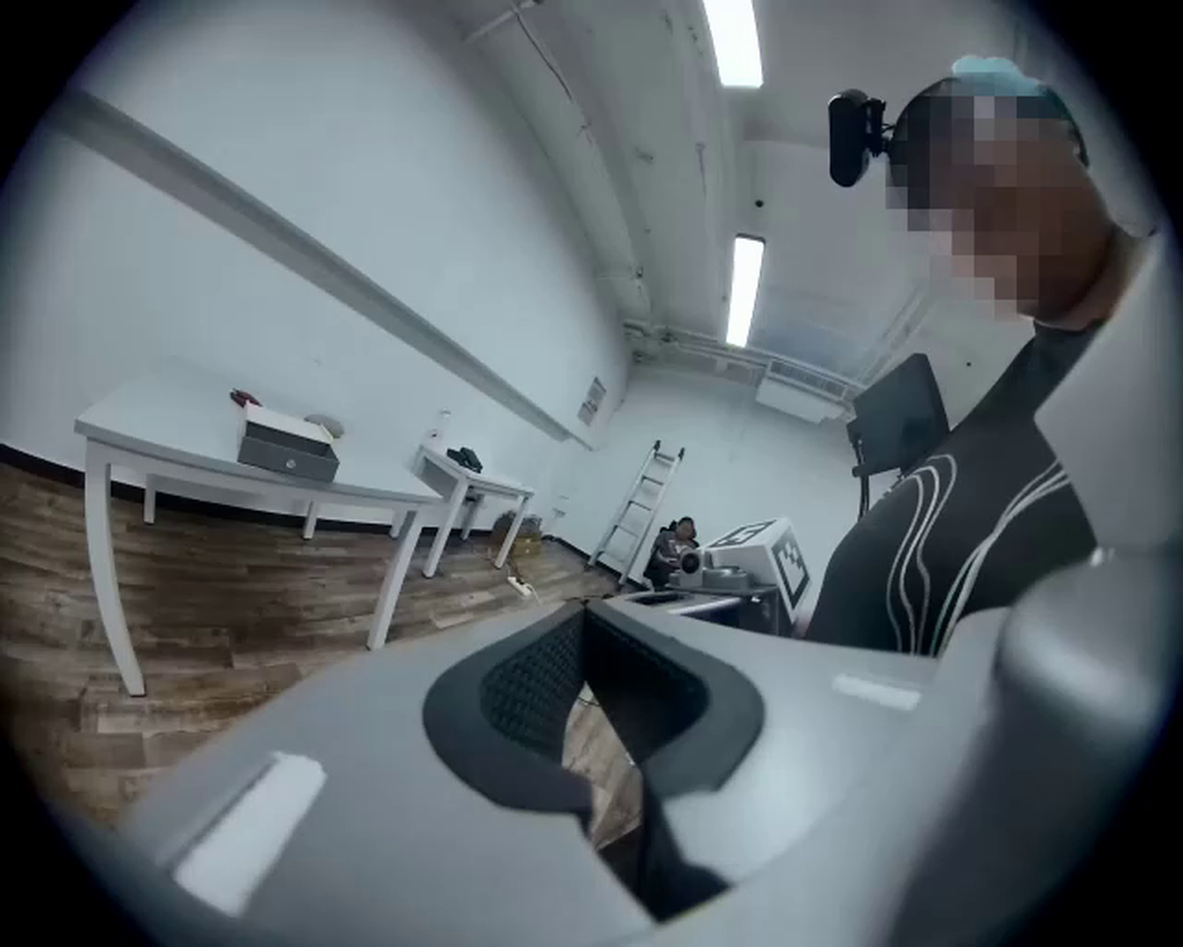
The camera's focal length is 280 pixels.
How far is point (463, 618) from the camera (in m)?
1.40
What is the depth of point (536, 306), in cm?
201.7
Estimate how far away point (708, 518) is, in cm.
323.6
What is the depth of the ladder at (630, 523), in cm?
365.6
